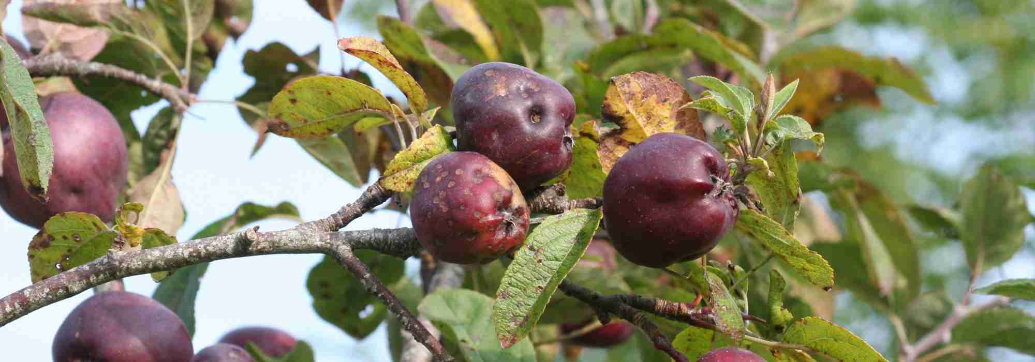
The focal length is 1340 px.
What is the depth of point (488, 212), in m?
0.63
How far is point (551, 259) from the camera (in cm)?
63.8
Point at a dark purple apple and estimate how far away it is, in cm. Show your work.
Position in the image: (667, 200)
Edges: (618, 251), (717, 151)
Size in the image = √((717 - 618)² + (251 - 151)²) = 141 px
Actual size ≈ 6.8 cm
Distance from the camera = focal length · actual size / size in the image = 1340 · 6.8 / 141 = 64.6 cm
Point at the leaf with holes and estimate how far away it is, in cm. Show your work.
Position in the image: (540, 271)
Edges: (497, 336), (582, 209)
Size in the image = √((582 - 497)² + (336 - 209)²) = 153 px
Actual size ≈ 7.3 cm
Distance from the camera = focal length · actual size / size in the image = 1340 · 7.3 / 153 = 63.9 cm
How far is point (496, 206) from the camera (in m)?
0.63
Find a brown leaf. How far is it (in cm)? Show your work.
Position in the image: (644, 112)
Edges: (600, 134), (689, 95)
Size in the image = √((689 - 600)² + (134 - 95)²) = 97 px
Actual size ≈ 5.2 cm
Distance from the camera = focal length · actual size / size in the image = 1340 · 5.2 / 97 = 71.8 cm
